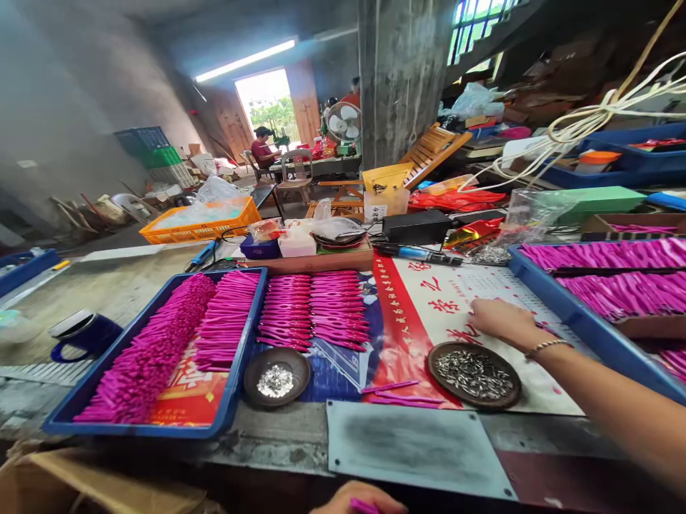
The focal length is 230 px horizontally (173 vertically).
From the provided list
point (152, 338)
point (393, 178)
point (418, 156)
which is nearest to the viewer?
point (152, 338)

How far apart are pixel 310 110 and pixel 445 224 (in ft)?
19.919

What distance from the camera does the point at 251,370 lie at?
390 millimetres

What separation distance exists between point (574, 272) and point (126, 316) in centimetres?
104.3

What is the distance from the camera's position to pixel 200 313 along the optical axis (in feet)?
1.634

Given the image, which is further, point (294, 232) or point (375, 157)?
point (375, 157)

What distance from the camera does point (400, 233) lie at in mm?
667

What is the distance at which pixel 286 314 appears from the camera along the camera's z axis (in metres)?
0.486

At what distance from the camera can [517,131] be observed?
5.146 feet

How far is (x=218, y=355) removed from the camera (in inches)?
15.76

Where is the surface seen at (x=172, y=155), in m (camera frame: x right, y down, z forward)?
(-2.998, -2.413, 3.471)

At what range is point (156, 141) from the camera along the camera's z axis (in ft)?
10.588

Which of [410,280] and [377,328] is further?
[410,280]

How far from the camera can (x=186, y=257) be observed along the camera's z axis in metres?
0.770

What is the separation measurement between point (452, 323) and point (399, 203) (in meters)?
0.612

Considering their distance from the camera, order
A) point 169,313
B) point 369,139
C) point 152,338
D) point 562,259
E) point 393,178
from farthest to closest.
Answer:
1. point 369,139
2. point 393,178
3. point 562,259
4. point 169,313
5. point 152,338

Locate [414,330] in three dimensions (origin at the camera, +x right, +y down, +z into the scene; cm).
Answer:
(13.5, 19.0, 48.1)

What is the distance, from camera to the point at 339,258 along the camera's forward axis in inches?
23.32

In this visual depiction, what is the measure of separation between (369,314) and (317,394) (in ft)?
0.729

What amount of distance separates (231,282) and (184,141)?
536.3 centimetres

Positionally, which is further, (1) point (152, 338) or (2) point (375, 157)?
(2) point (375, 157)

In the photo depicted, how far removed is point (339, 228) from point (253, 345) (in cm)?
41.0

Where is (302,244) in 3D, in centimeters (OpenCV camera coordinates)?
(-10.2, -4.0, 54.4)
